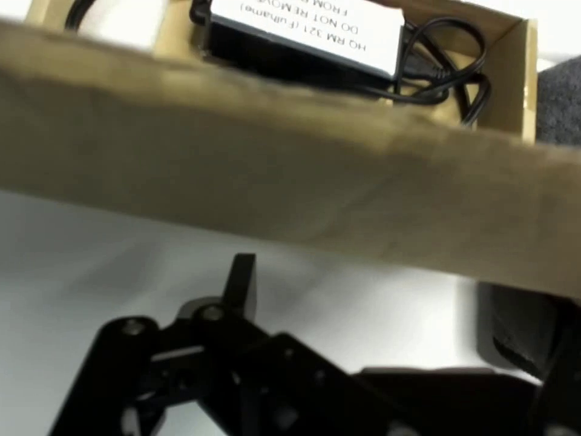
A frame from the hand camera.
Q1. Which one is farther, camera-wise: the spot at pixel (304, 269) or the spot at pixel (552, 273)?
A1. Between the spot at pixel (304, 269) and the spot at pixel (552, 273), the object deeper in the scene is the spot at pixel (304, 269).

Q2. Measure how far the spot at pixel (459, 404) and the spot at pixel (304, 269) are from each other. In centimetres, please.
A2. A string stretched from the spot at pixel (459, 404) to the spot at pixel (304, 269) would measure 16.7 centimeters.

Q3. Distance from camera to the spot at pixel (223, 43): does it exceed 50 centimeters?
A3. No.

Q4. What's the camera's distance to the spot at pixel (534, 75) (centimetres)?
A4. The spot at pixel (534, 75) sits 24.8 centimeters from the camera.

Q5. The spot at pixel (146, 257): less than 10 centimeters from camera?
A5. No.

